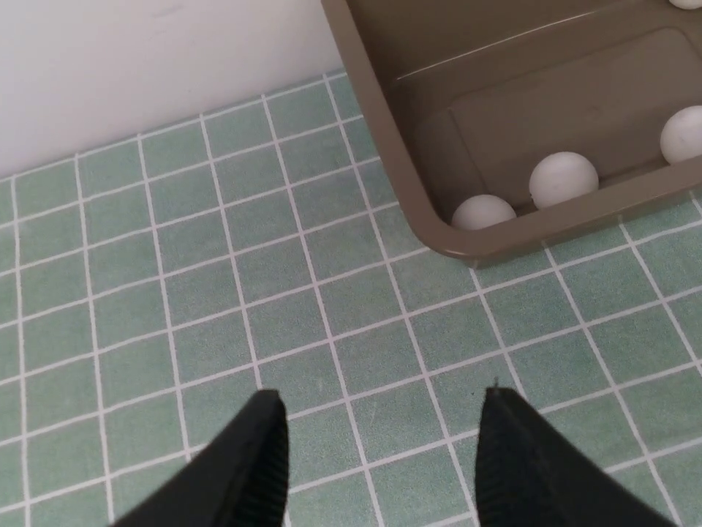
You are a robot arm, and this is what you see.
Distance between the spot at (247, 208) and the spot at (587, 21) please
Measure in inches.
About 11 in.
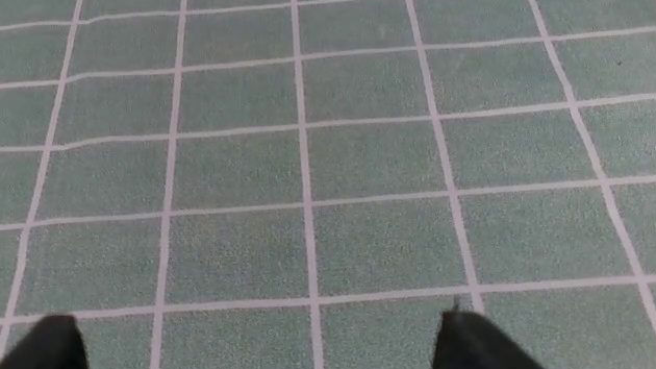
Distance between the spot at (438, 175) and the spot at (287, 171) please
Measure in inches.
About 2 in.
